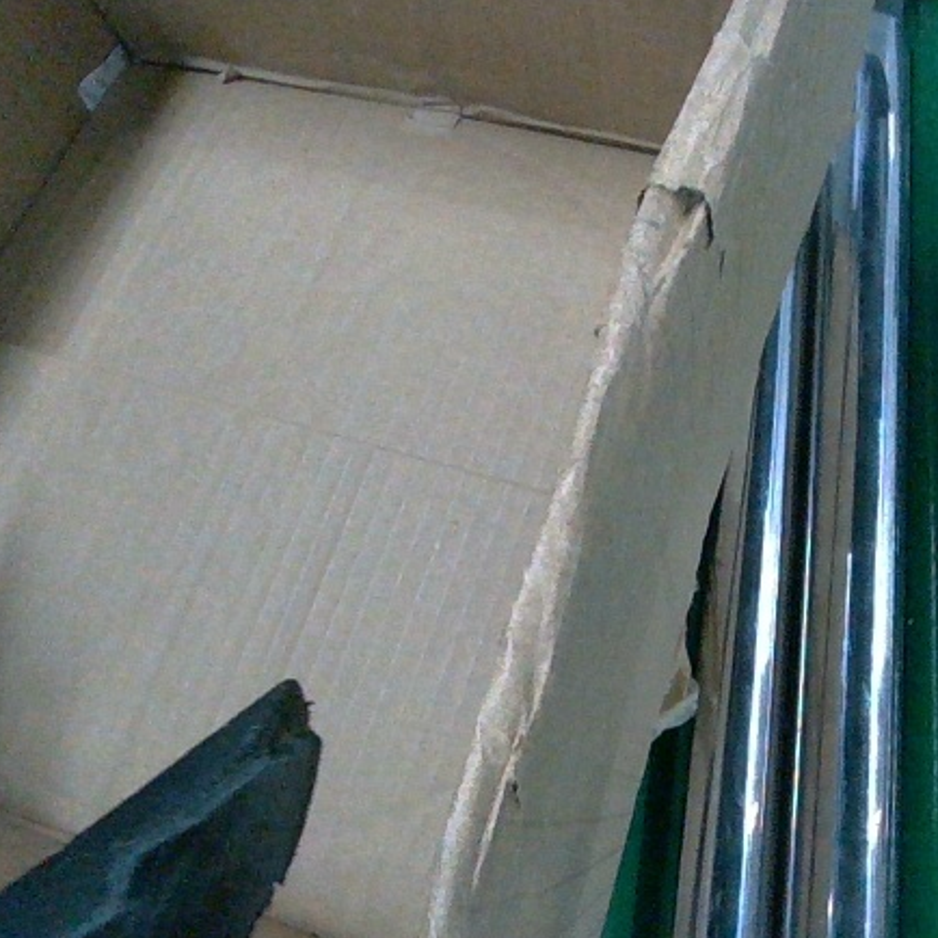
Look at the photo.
**Question:** how much to nudge the hand left or right for the shiny steel rail at (826,586)
**Answer:** Looks like 6.7cm right.

**Question:** Checking: how far is the shiny steel rail at (826,586) from my camera right now?
**Answer:** Maybe 28.7cm.

